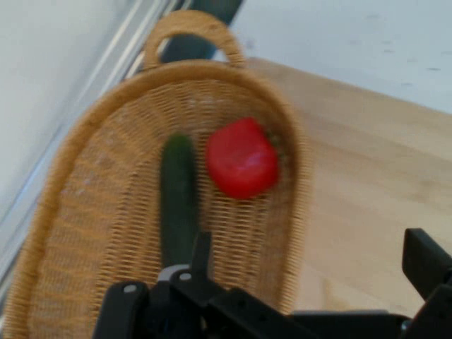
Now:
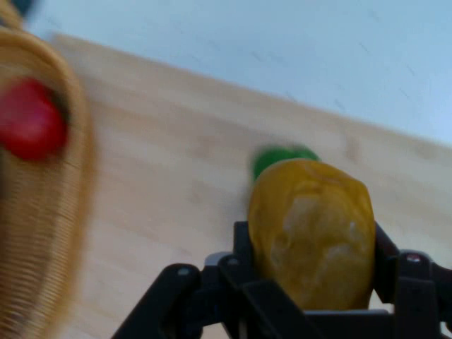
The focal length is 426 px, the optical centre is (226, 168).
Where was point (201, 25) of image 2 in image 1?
[420, 52]
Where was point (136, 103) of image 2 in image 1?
[348, 141]
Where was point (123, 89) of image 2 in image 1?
[332, 124]
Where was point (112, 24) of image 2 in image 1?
[314, 50]
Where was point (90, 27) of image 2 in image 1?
[291, 53]
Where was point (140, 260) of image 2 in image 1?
hidden
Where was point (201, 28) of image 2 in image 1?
[420, 55]
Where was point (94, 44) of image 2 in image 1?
[296, 72]
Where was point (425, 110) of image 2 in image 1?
out of view
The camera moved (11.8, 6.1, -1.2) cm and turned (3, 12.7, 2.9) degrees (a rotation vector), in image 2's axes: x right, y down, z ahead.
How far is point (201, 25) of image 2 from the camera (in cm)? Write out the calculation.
Match in image 1: (420, 52)
Lens distortion: small
With the camera's turn undone = (420, 52) rotated by (-3, -12.7, -2.9) degrees = (308, 76)
Disparity in x = 308 - 201 = 107 px
Pixels from centre = 308 - 226 = 82 px
Depth = (focal length * move right - pixels from centre * move ahead) / disparity = (426 * 11.8 - 82 * (-1.2)) / 107 = (5026.8 - (-98.4)) / 107 = 5125.2 / 107 = 47.9 cm
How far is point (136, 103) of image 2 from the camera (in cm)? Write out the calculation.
Match in image 1: (348, 141)
Lens distortion: small
With the camera's turn undone = (348, 141) rotated by (-3, -12.7, -2.9) degrees = (249, 160)
Disparity in x = 249 - 136 = 113 px
Pixels from centre = 249 - 226 = 23 px
Depth = (focal length * move right - pixels from centre * move ahead) / disparity = (426 * 11.8 - 23 * (-1.2)) / 113 = (5026.8 - (-27.6)) / 113 = 5054.4 / 113 = 44.7 cm
